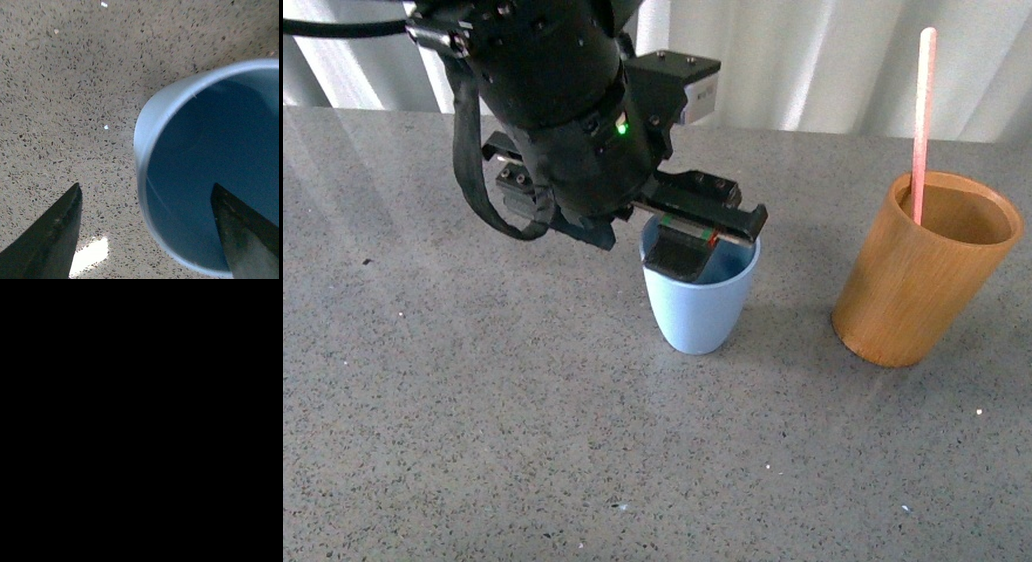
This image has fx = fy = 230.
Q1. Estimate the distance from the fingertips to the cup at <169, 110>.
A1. 4.3 centimetres.

